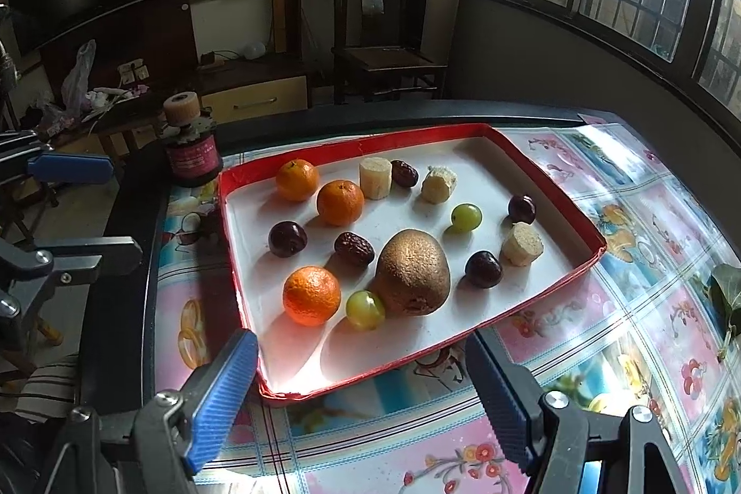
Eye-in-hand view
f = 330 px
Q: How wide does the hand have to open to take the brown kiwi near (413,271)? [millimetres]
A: 47 millimetres.
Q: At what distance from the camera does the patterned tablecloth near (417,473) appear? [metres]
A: 0.151 metres.
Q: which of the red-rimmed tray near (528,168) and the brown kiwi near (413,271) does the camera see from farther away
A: The red-rimmed tray.
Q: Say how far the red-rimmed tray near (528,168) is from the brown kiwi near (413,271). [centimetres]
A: 20.8 centimetres.
